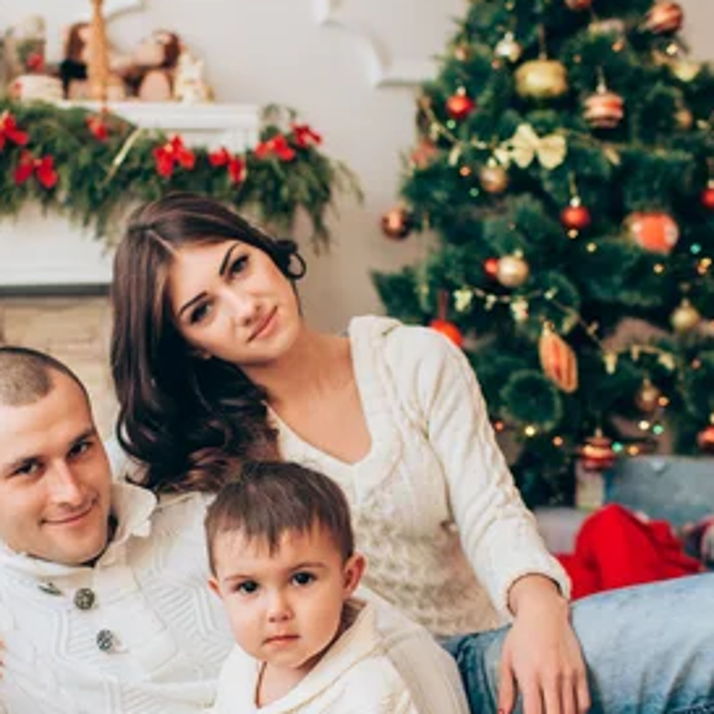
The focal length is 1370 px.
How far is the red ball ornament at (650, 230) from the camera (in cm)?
319.9
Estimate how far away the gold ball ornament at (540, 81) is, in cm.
320.1
